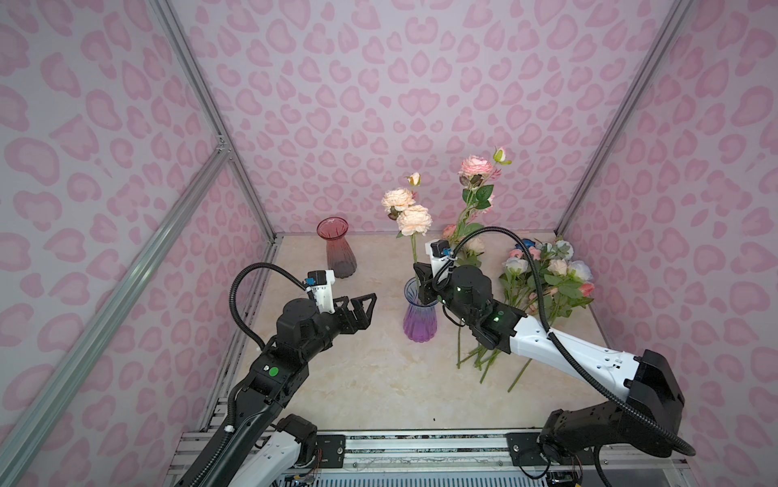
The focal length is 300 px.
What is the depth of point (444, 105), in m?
0.898
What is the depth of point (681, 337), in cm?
75.1
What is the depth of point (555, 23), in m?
0.753
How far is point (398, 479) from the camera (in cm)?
71.3
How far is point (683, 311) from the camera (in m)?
0.749
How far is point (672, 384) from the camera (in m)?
0.440
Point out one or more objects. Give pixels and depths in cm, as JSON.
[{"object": "left aluminium frame profile", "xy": [218, 157], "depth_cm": 89.3}]
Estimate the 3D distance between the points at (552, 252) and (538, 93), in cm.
53.2
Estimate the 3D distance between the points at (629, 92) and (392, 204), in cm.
76.4
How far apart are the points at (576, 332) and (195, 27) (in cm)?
135.5
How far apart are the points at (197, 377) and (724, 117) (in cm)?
141.7
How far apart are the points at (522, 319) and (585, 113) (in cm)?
72.7
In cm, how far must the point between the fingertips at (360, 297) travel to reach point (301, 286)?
15.6
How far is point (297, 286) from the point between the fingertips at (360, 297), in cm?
16.5
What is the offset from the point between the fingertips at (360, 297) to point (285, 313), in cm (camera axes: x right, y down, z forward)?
-10.3, 0.2, -20.0
